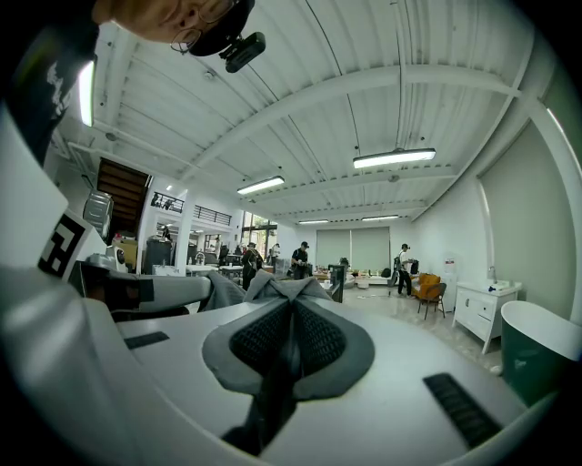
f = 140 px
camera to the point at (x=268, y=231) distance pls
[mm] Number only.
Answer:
4942
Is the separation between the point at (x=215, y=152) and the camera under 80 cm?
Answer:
No
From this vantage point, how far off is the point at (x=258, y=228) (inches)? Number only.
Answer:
194.6
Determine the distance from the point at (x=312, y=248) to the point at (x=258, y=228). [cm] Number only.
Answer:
217.1
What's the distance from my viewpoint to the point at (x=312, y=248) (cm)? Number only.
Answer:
530.0
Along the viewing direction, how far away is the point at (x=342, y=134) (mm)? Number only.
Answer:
1668
